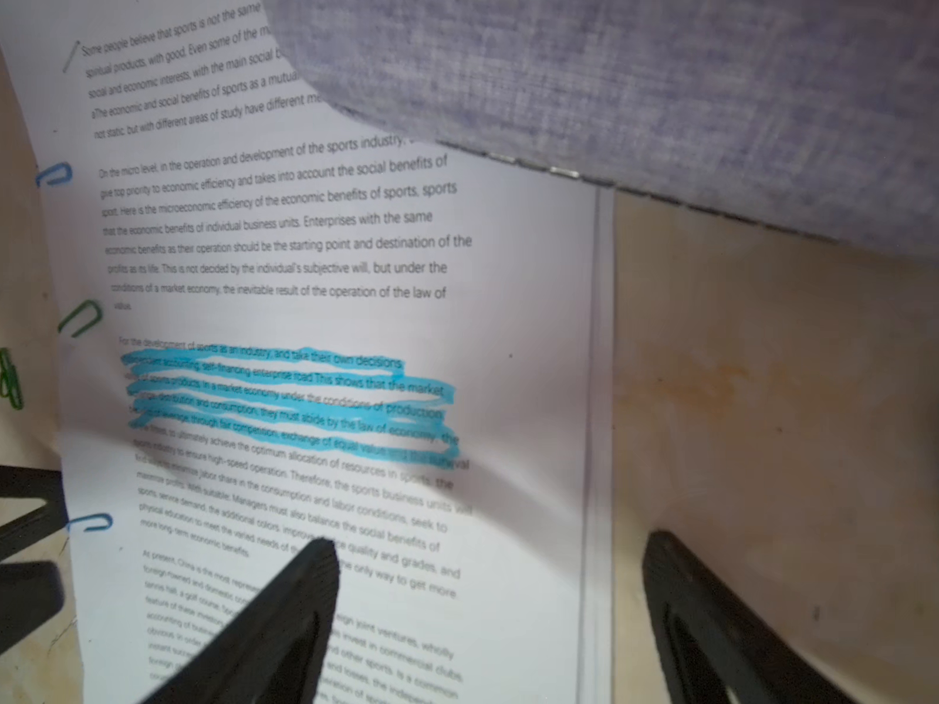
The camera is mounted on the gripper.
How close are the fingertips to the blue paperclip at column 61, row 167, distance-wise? 212 millimeters.
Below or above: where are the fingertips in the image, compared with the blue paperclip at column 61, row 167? Below.
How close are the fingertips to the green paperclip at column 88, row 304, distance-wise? 187 millimeters.
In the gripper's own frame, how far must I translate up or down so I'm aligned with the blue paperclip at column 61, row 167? Up: 77 millimeters.
